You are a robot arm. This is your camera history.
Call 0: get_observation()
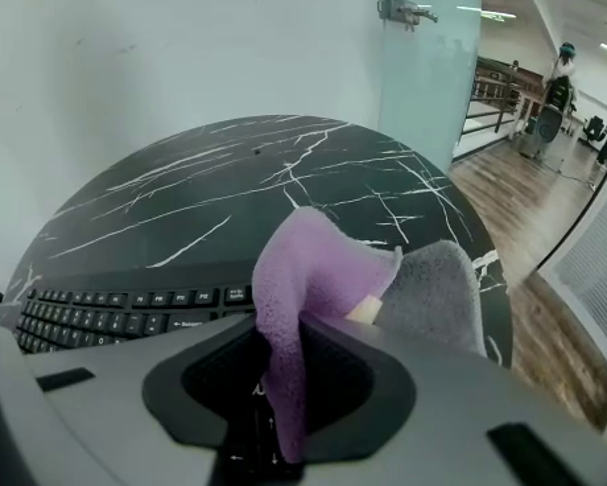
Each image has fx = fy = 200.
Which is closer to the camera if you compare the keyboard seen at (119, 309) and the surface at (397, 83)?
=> the keyboard seen at (119, 309)
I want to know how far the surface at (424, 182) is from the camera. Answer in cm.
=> 24.8 centimetres
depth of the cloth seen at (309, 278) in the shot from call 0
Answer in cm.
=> 12.7 centimetres
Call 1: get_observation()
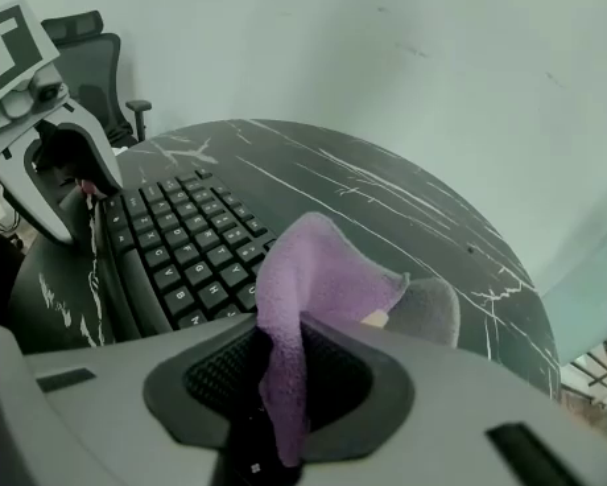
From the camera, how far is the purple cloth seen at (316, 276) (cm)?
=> 13.2 centimetres
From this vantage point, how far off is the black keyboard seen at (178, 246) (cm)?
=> 13.2 centimetres
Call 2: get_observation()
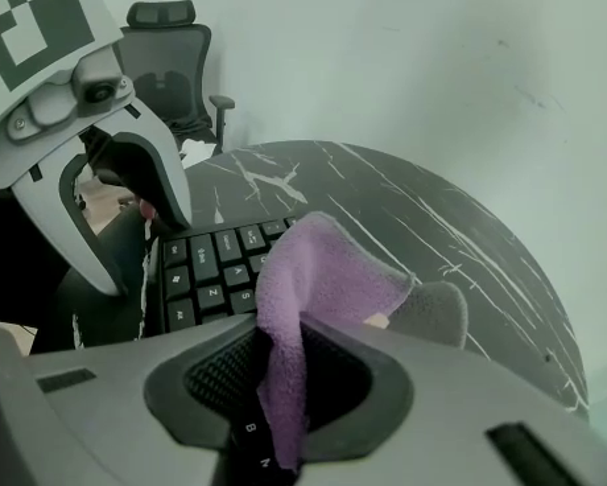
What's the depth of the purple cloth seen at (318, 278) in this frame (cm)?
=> 13.0 centimetres
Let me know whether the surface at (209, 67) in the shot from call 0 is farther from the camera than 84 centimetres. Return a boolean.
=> false
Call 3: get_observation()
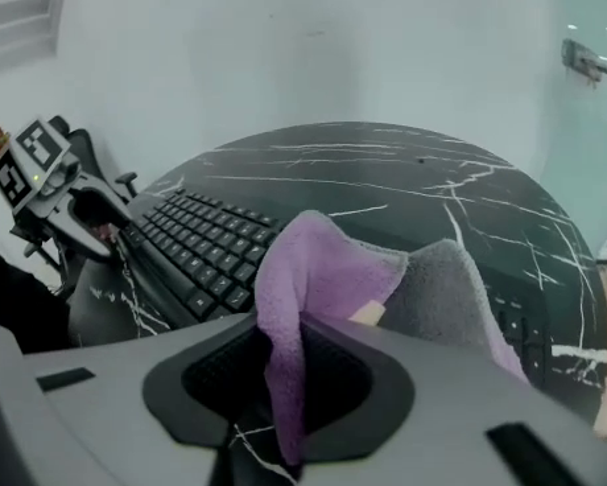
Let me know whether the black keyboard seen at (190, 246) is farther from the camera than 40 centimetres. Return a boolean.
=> false
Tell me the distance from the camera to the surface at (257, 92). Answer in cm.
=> 54.2 centimetres
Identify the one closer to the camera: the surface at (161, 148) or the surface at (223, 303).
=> the surface at (223, 303)
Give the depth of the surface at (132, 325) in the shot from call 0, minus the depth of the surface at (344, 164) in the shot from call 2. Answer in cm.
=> -21.1 centimetres
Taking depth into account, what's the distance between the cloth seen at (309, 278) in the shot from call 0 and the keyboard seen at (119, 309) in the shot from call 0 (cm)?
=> 15.8 centimetres
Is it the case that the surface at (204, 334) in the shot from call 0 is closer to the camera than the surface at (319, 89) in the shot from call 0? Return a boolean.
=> true
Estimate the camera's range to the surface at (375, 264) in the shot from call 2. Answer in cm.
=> 13.3 centimetres
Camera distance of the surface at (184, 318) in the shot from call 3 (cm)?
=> 13.1 centimetres
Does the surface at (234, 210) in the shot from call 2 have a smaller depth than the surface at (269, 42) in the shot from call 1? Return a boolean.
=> true
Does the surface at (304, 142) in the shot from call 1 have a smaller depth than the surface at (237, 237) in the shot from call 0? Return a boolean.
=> false
